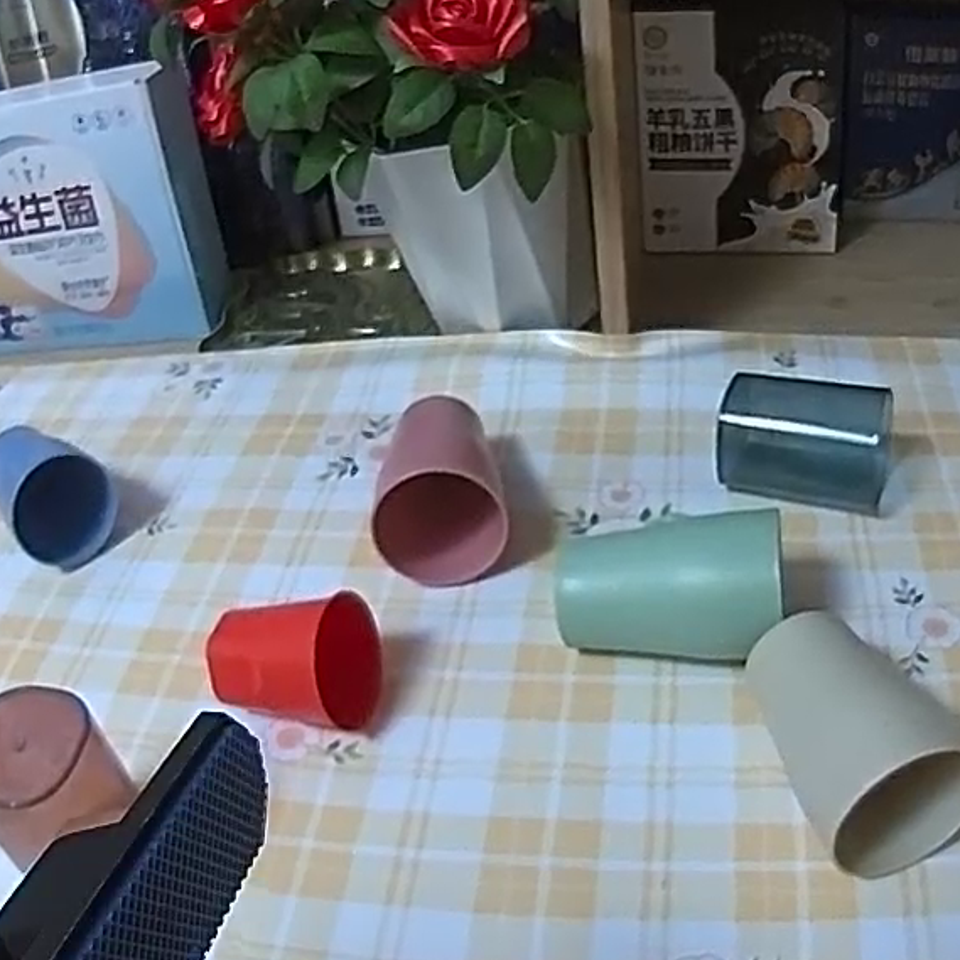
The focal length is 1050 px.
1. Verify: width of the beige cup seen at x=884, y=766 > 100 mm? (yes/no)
No
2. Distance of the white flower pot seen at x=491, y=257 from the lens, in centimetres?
69.0 cm
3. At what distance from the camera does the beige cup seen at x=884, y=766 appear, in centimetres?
35.2 cm
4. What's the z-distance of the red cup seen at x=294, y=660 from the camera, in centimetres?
42.5 cm
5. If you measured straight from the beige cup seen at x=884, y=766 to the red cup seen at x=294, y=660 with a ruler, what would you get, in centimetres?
24.6 cm
